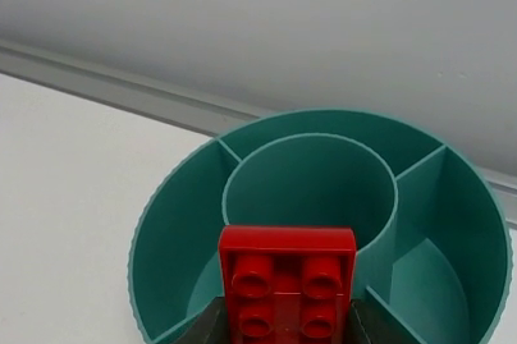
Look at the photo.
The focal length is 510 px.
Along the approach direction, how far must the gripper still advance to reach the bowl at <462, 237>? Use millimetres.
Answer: 71 millimetres
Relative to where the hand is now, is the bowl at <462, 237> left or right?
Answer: right
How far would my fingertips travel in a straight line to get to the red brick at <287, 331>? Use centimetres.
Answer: 1.4 centimetres
